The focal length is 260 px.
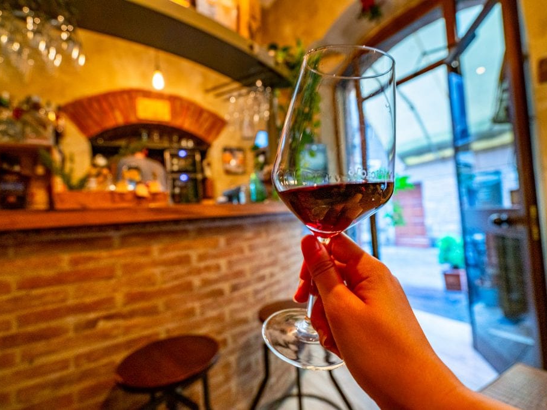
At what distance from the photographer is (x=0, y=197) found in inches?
94.8

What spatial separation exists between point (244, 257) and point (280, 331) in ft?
3.50

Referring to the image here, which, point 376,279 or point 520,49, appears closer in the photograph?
point 376,279

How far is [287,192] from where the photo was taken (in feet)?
1.55

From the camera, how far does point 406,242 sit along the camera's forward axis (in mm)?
6884

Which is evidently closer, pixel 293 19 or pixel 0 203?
pixel 0 203

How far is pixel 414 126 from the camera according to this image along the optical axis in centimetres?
558

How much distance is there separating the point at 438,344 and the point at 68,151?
4019 millimetres

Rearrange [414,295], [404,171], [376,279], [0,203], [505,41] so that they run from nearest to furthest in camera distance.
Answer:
[376,279] < [505,41] < [0,203] < [414,295] < [404,171]

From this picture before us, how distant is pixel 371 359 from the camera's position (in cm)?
38

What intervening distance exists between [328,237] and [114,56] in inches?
142

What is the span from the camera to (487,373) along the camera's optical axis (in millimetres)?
1784

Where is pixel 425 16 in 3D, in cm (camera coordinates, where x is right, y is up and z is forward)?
(142, 176, 244)

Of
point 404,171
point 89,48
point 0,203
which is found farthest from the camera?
point 404,171

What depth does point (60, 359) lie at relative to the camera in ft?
3.24

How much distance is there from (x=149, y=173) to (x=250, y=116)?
3.30ft

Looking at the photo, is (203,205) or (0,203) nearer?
(203,205)

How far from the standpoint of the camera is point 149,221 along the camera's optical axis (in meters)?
1.12

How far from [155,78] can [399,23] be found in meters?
2.43

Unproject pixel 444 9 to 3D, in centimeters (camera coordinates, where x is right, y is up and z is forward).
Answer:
(149, 171, 228)

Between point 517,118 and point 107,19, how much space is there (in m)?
2.45

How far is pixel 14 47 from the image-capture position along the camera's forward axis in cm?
181

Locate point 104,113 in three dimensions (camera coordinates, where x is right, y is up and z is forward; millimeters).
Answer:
(-1894, 1020, 2958)
